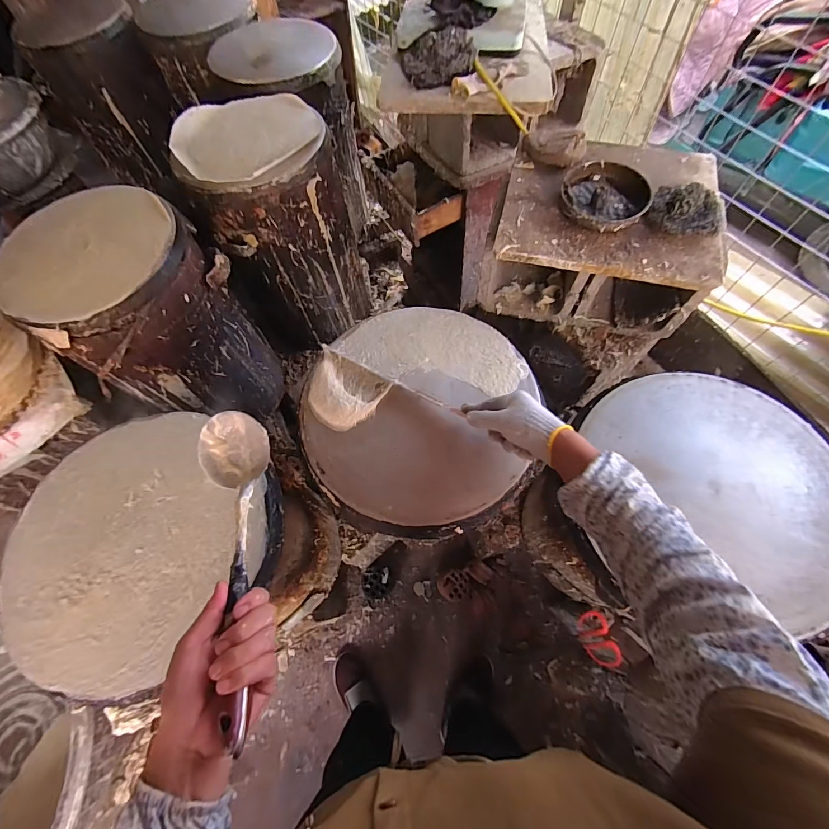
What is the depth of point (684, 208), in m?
0.579
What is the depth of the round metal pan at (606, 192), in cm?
62.4
